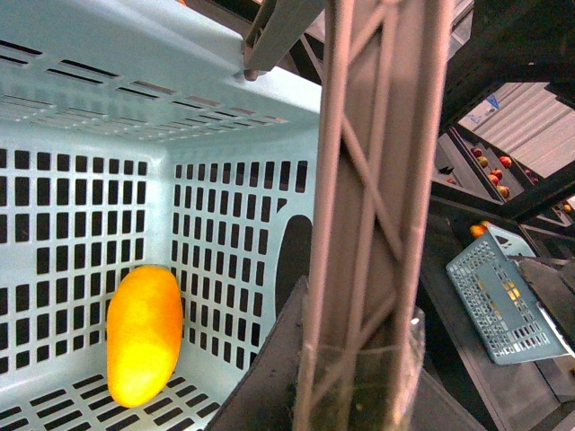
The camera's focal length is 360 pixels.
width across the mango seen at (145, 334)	5.9 cm.
